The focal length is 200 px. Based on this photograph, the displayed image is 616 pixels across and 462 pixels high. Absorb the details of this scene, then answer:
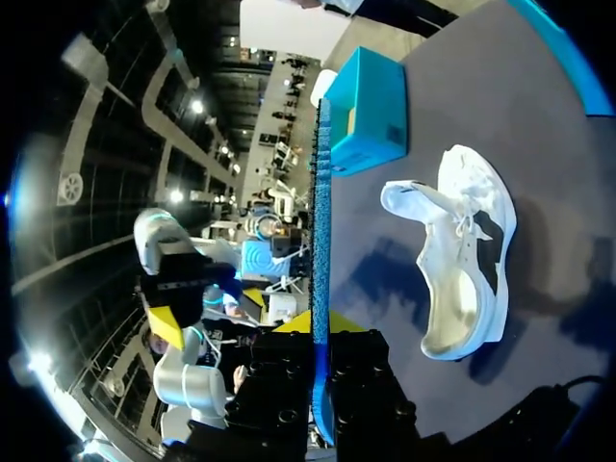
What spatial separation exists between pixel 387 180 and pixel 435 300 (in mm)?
346

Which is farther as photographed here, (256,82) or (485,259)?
(256,82)

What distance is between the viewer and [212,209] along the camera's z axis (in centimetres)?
650.3

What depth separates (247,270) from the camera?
10.562 feet

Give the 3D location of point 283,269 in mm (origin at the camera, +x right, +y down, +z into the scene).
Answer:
(-635, 540, 3325)

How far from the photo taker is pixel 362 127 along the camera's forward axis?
363 mm

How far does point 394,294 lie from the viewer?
1.365 ft

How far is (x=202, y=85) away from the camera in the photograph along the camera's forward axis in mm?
4811

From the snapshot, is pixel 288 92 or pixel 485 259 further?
pixel 288 92

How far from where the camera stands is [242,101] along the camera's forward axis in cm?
600.4

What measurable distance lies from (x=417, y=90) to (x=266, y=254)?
3.123 meters

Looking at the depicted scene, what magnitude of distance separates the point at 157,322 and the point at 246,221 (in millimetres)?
3561

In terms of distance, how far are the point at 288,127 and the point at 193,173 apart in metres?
3.742

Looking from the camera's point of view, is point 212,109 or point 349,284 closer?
point 349,284

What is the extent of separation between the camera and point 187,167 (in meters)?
5.592

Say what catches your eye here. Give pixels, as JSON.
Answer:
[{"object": "insole", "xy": [320, 221]}]

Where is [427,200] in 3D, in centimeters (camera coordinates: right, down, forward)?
(11.9, -4.0, 20.2)

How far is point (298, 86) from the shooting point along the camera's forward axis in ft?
17.744
